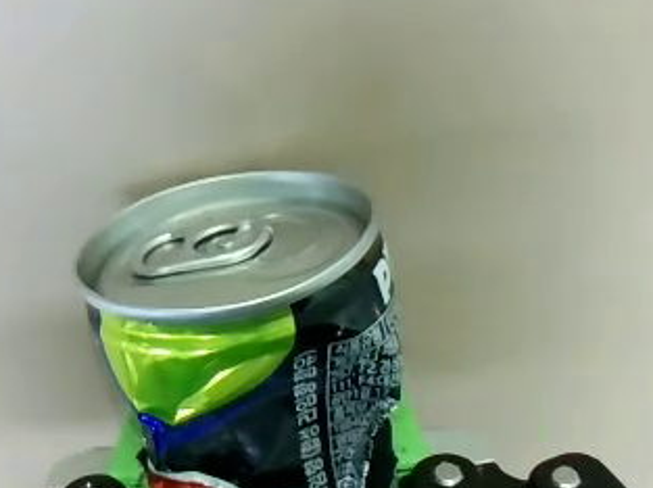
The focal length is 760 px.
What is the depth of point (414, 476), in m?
0.109
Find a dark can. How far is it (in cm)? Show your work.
Pixel: (240, 286)
Endpoints: (147, 451), (400, 371)
Span in pixels = sqrt((400 - 147)^2 + (451 - 371)^2) = 265 px
Real span ≈ 4.4 cm
Distance from the camera = focal length * real span / span in pixels = 760 * 4.4 / 265 = 12.6 cm
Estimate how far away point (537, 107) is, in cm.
15.1
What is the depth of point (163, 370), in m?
0.119
